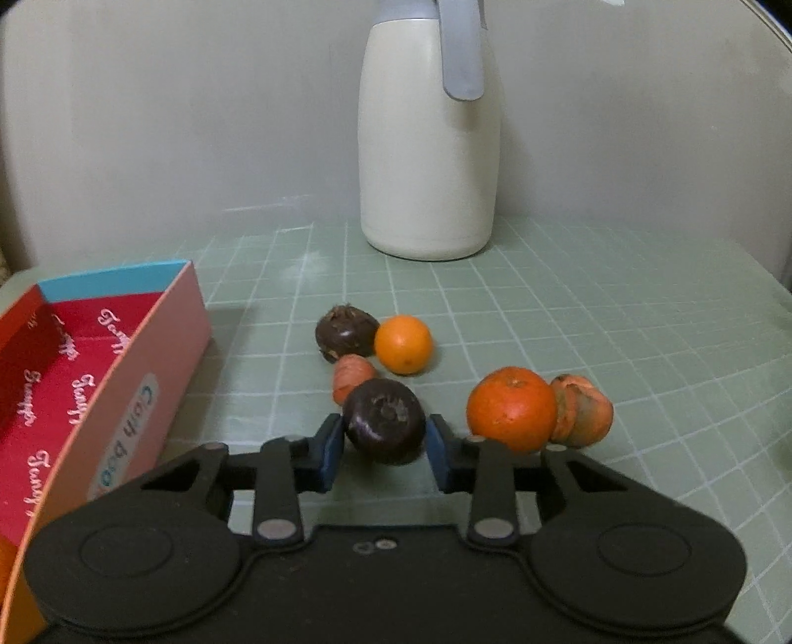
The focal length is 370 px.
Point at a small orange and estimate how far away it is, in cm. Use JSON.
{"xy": [404, 343], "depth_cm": 18.6}
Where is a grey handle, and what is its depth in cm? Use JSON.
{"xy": [462, 58], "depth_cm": 17.9}
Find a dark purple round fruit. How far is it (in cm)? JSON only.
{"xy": [385, 421], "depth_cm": 13.0}
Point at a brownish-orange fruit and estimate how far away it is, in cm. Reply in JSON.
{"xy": [582, 410], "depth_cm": 14.0}
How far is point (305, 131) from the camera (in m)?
0.370
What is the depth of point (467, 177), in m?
0.269
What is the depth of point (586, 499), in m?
0.064
